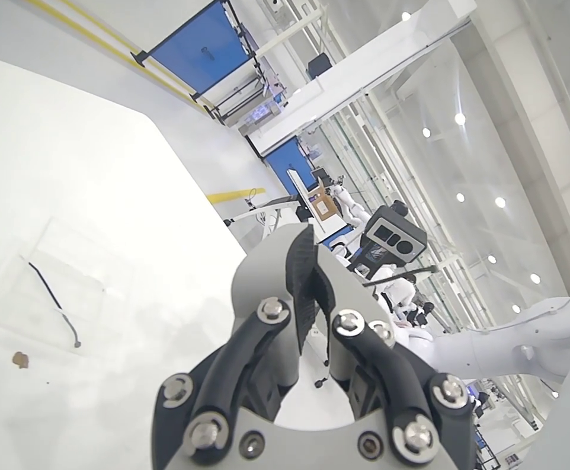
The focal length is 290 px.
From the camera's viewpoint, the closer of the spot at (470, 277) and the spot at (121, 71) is the spot at (121, 71).
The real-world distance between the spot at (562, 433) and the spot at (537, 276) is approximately 19.1 ft.
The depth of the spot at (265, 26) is 15.9 ft.
